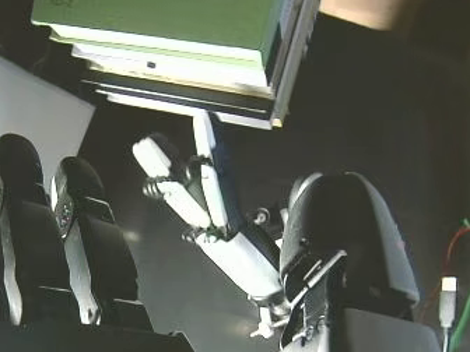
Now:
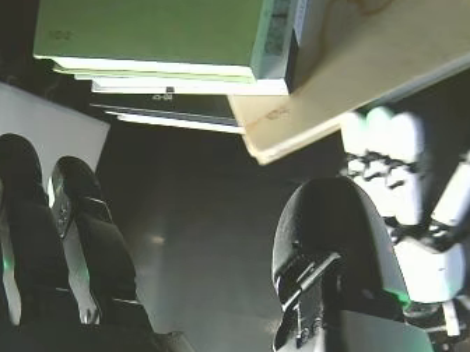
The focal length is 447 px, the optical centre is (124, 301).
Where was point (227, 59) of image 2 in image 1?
[236, 40]
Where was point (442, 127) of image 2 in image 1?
[419, 137]
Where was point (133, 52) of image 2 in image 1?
[138, 25]
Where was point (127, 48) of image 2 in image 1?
[133, 20]
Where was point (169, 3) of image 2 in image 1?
out of view
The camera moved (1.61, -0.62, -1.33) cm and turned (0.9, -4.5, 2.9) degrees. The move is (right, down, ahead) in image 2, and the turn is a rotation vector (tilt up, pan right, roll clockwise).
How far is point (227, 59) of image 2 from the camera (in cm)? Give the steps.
In image 1: (236, 40)
Lens distortion: too large to triangulate
Depth ≈ 26.8 cm
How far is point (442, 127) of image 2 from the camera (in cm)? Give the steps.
In image 1: (419, 137)
Lens distortion: too large to triangulate
Depth ≈ 72.5 cm
